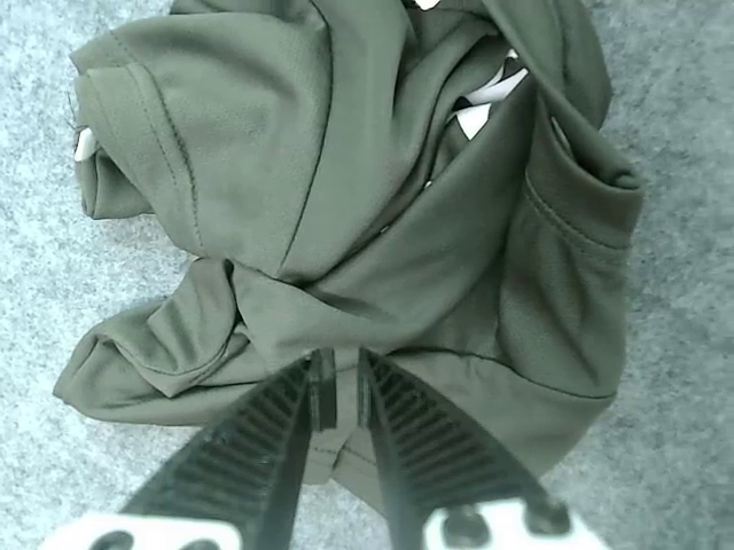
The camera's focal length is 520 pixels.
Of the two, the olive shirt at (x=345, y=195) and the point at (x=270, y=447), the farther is the olive shirt at (x=345, y=195).
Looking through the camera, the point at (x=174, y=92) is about 16.6cm away.
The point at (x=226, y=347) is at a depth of 19.4cm.
